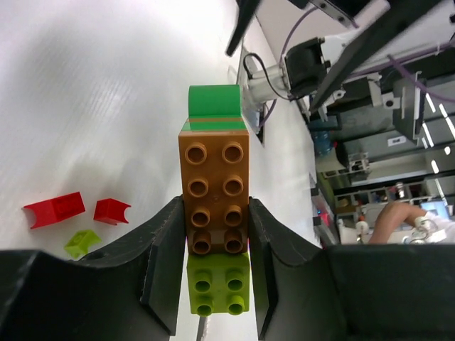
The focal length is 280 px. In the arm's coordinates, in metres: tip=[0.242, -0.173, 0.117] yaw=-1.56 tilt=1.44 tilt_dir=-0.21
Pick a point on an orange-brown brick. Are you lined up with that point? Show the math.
Orange-brown brick: at (213, 185)
Where the gripper would land if lowered straight down: (93, 231)
Offset right in the picture ≈ -0.020 m, after correcting for the viewing angle (in raw pixels, the point is right of the landing spot)
Offset up in the picture ≈ 0.003 m
Picture right, in the arm's axes = (cos(yaw), sin(yaw)) = (cos(-1.56), sin(-1.56)) = (0.011, -1.000)
Picture up, in the arm's axes = (-sin(yaw), cos(yaw)) = (1.000, 0.011)
Move = offset right · picture right + offset up · picture up = -0.020 · (0.011, -1.000) + 0.003 · (1.000, 0.011) = (0.003, 0.020) m
Goal = tip + move = (0.242, -0.173) + (0.003, 0.020) = (0.245, -0.153) m
Distance to move = √(0.003² + 0.020²) = 0.02022 m
Lined up (within 0.02 m)? 0.02022 ≥ 0.02, so no
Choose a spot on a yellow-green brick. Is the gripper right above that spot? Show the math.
Yellow-green brick: at (217, 283)
Where the gripper would land if lowered straight down: (93, 231)
Offset right in the picture ≈ 0.008 m
Offset up in the picture ≈ -0.038 m
Picture right, in the arm's axes = (cos(yaw), sin(yaw)) = (cos(-1.56), sin(-1.56)) = (0.011, -1.000)
Picture up, in the arm's axes = (-sin(yaw), cos(yaw)) = (1.000, 0.011)
Move = offset right · picture right + offset up · picture up = 0.008 · (0.011, -1.000) + (-0.038) · (1.000, 0.011) = (-0.038, -0.008) m
Goal = tip + move = (0.242, -0.173) + (-0.038, -0.008) = (0.204, -0.181) m
Distance to move = √((-0.038)² + (-0.008)²) = 0.039 m
Lined up (within 0.02 m)? 0.039 ≥ 0.02, so no
